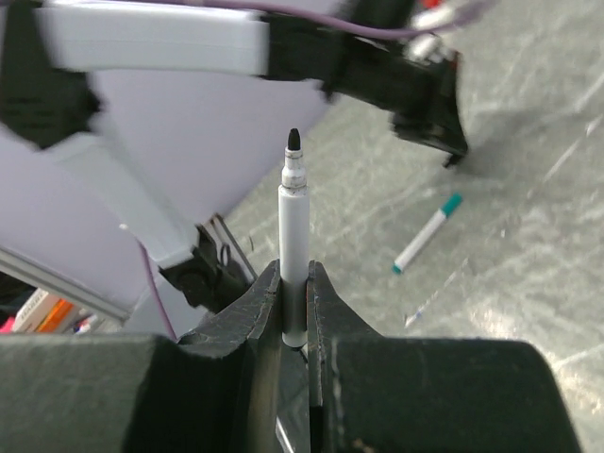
Operator: Is the camera more than 200 mm away from the white pen @ column 293, row 237?
Options: Yes | No
Robot: No
Operator: Please tell me the depth of point column 471, row 134 as seen from the camera.
Options: 3081 mm | 1693 mm | 931 mm | 511 mm
Robot: 511 mm
Operator: Report the depth value at point column 453, row 14.
Options: 775 mm | 1504 mm | 400 mm | 2915 mm
Robot: 400 mm
Operator: For my depth test, please say which of point column 9, row 227 and point column 570, row 347 is the farther object.
Options: point column 570, row 347 | point column 9, row 227
Robot: point column 9, row 227
Operator: Can you tell me whether point column 42, row 360 or point column 422, row 240 is closer to the camera?
Options: point column 422, row 240 | point column 42, row 360
Robot: point column 42, row 360
Operator: please estimate depth for point column 515, row 60
Options: 545 mm | 1161 mm | 2475 mm | 255 mm
Robot: 545 mm
Operator: how far is point column 515, row 60 from the white pen @ column 293, row 237 in real life
Options: 202 mm | 344 mm | 998 mm | 586 mm
Robot: 586 mm
